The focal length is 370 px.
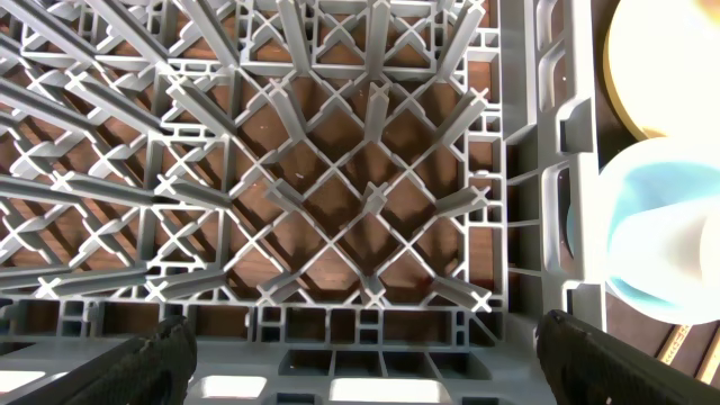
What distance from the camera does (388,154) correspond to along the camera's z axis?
0.272 meters

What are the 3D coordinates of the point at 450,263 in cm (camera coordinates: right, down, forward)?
(6.6, 4.5, 27.3)

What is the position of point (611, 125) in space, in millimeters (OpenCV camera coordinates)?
(190, -59, 276)

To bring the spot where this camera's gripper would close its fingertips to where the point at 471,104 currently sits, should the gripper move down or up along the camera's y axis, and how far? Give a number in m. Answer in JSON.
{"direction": "up", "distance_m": 0.087}

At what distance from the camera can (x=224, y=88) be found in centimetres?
28.0

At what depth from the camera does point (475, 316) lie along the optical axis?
10.22 inches

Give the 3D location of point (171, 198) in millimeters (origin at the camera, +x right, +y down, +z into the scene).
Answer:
(-141, -3, 267)

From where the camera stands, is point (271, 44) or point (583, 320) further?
point (271, 44)

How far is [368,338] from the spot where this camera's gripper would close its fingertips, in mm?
176

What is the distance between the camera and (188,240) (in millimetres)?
265

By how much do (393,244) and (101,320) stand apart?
214 millimetres

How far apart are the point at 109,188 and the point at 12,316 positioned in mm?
130

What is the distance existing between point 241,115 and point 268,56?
0.052 meters

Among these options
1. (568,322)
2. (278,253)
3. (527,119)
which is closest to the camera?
(568,322)

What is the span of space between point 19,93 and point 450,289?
11.03 inches

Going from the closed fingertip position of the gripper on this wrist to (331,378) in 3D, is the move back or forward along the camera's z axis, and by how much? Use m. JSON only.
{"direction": "forward", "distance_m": 0.110}

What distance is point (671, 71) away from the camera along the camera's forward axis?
29.0cm

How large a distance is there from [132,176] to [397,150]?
0.197m

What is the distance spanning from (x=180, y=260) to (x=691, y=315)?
0.348 metres

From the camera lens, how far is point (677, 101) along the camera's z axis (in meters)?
0.289

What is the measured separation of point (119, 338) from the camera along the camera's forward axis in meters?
0.250

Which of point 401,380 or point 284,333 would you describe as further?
point 284,333

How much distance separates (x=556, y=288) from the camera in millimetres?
206

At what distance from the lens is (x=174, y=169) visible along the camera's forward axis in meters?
0.263

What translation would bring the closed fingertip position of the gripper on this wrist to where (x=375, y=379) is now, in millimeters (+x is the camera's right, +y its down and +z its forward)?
(8, 64, 106)

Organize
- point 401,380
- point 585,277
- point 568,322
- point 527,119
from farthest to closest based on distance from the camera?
point 527,119 → point 401,380 → point 585,277 → point 568,322

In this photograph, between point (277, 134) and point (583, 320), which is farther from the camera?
point (277, 134)
